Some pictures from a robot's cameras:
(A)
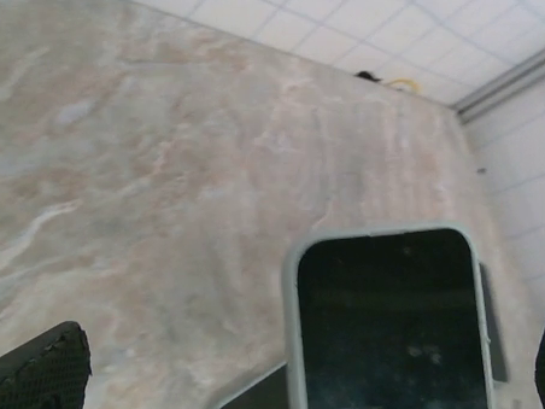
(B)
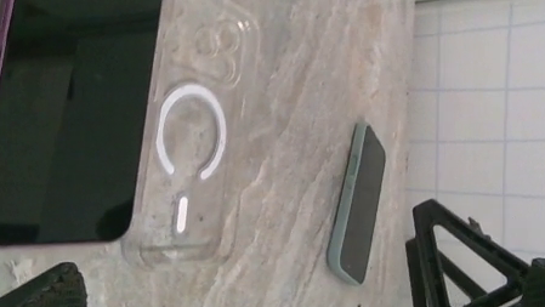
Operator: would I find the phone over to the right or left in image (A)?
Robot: right
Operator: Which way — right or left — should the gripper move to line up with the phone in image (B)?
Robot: left
